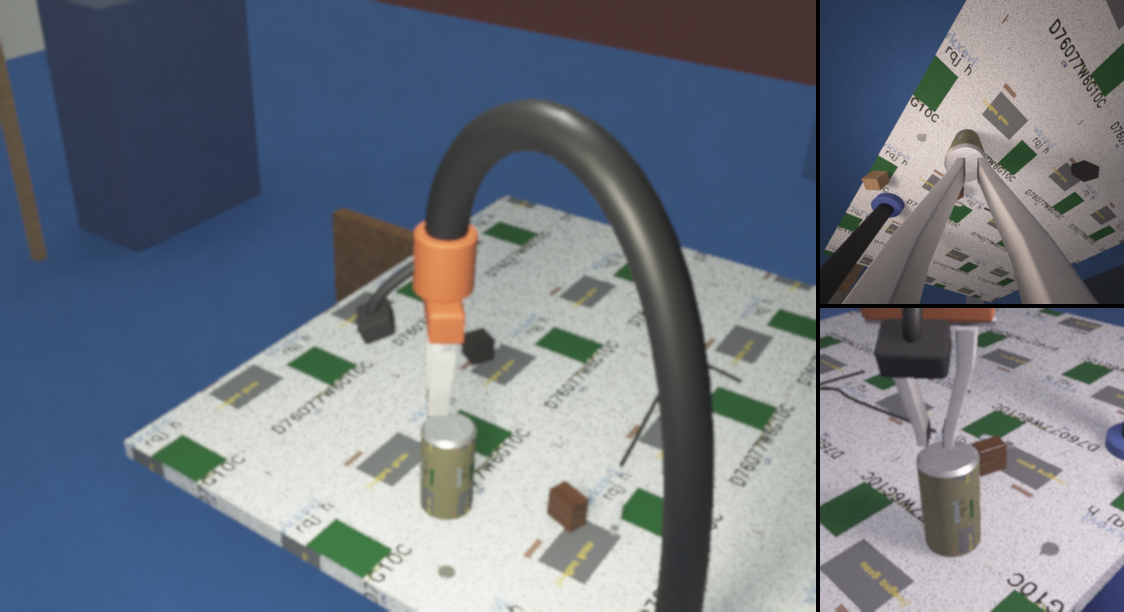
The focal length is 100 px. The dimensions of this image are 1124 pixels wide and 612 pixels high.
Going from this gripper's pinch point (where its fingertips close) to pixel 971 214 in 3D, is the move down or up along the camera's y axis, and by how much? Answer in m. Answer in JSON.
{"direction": "down", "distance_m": 0.206}

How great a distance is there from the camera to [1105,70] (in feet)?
0.715

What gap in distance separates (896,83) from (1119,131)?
1318 mm

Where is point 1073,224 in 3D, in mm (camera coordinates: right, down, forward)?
(395, 281, 409)

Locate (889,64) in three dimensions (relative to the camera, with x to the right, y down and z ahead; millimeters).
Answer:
(-670, -709, 847)

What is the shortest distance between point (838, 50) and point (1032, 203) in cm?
162.4

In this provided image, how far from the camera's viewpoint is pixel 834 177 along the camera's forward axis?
4.056 ft

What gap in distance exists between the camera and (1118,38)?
0.652 feet

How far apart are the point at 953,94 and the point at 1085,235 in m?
0.739

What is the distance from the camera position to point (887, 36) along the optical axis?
785 millimetres

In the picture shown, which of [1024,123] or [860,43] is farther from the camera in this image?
[860,43]

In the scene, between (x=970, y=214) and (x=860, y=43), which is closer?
(x=970, y=214)

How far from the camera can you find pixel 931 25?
767 millimetres

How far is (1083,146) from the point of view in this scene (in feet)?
0.927

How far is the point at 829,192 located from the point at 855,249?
1.925m

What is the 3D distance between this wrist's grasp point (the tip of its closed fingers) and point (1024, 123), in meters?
0.200

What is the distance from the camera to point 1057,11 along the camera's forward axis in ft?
0.600

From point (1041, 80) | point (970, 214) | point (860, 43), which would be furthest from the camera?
point (860, 43)

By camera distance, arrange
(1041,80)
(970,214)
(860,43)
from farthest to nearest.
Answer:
1. (860,43)
2. (970,214)
3. (1041,80)

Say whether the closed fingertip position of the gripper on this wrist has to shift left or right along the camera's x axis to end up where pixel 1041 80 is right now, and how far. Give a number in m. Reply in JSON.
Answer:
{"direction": "right", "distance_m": 0.147}

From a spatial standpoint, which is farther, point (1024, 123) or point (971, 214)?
point (971, 214)

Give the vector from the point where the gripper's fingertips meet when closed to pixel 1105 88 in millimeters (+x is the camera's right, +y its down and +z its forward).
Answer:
(295, -157, 104)

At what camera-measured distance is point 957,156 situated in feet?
0.491

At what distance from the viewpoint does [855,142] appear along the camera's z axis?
3.557ft

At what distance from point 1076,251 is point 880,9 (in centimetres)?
185.0

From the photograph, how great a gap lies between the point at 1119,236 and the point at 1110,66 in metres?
0.684

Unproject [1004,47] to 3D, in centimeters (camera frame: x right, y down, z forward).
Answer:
(6.3, -19.8, 20.0)
